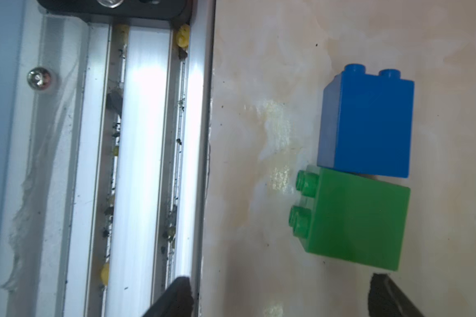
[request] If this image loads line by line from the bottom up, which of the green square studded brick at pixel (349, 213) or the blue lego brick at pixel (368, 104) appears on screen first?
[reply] the green square studded brick
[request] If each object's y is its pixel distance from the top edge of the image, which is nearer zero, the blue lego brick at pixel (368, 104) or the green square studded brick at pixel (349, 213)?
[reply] the blue lego brick
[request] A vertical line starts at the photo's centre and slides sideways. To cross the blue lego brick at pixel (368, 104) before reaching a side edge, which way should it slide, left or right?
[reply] right
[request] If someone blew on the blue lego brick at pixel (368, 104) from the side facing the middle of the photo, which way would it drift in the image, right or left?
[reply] right
